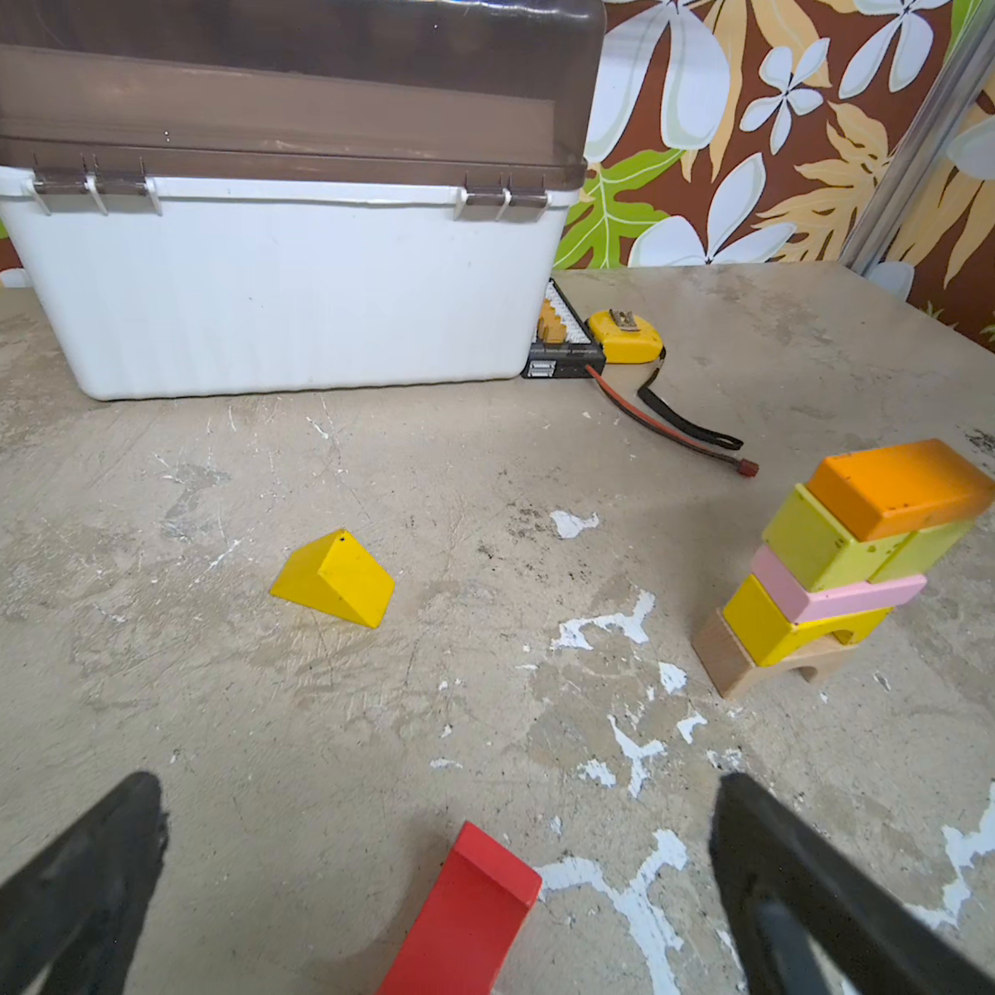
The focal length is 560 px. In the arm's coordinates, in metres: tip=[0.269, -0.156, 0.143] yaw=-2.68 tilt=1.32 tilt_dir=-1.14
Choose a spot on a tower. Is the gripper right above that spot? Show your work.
Tower: at (842, 560)
Going straight down, the gripper lands at: (390, 976)
Gap right in the picture ≈ 0.156 m
Gap up in the picture ≈ 0.099 m
Picture right, in the arm's axes = (cos(yaw), sin(yaw)) = (cos(-2.68), sin(-2.68)) = (-0.895, -0.445)
Picture up, in the arm's axes = (-sin(yaw), cos(yaw)) = (0.445, -0.895)
Move = gap right * picture right + gap up * picture up = 0.156 * (-0.895, -0.445) + 0.099 * (0.445, -0.895) = (-0.096, -0.158) m
Goal = tip + move = (0.269, -0.156) + (-0.096, -0.158) = (0.173, -0.314) m
Distance to move = sqrt((-0.096)^2 + (-0.158)^2) = 0.185 m
Lined up (within 0.02 m)? 0.185 >= 0.02, so no
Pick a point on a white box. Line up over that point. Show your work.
White box: at (282, 293)
Going straight down, the gripper lands at: (390, 976)
Gap right in the picture ≈ -0.084 m
Gap up in the picture ≈ 0.292 m
Picture right, in the arm's axes = (cos(yaw), sin(yaw)) = (cos(-2.68), sin(-2.68)) = (-0.895, -0.445)
Picture up, in the arm's axes = (-sin(yaw), cos(yaw)) = (0.445, -0.895)
Move = gap right * picture right + gap up * picture up = -0.084 * (-0.895, -0.445) + 0.292 * (0.445, -0.895) = (0.205, -0.224) m
Goal = tip + move = (0.269, -0.156) + (0.205, -0.224) = (0.474, -0.380) m
Distance to move = sqrt(0.205^2 + (-0.224)^2) = 0.304 m
Lined up to begin with (within 0.02 m)? 0.304 >= 0.02, so no
